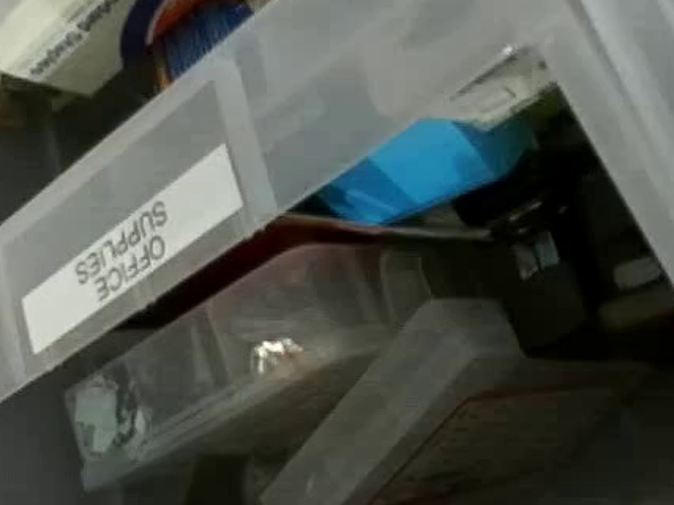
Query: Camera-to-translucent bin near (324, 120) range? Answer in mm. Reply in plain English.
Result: The camera is 284mm from the translucent bin near (324, 120).
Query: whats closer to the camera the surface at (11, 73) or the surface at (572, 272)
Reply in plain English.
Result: The nearer one is the surface at (572, 272).
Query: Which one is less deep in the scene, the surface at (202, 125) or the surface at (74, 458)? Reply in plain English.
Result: The surface at (202, 125) is in front.
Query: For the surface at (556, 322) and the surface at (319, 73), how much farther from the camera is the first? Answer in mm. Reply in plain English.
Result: Around 55mm, I think.
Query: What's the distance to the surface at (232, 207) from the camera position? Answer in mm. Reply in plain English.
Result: Somewhere near 289mm.
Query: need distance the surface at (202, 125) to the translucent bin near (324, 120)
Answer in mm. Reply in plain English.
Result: I get 38mm.
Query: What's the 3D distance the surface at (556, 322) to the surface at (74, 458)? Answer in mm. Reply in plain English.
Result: Looks like 184mm.
